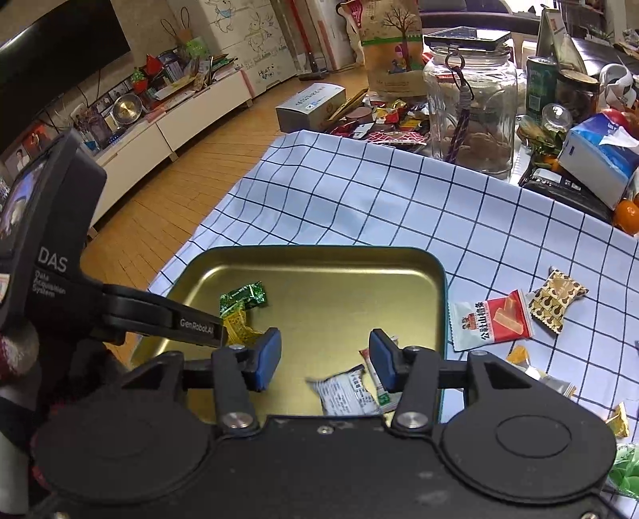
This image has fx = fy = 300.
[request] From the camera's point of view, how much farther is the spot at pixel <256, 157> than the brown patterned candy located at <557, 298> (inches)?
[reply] about 42.1 inches
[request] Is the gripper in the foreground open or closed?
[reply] The gripper is open, with a gap between its two blue-tipped fingers.
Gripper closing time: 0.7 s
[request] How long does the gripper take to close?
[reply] The gripper takes 0.7 s to close.
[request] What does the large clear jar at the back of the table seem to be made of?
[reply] It seems to be made of clear glass.
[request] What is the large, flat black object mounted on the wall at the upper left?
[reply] A television
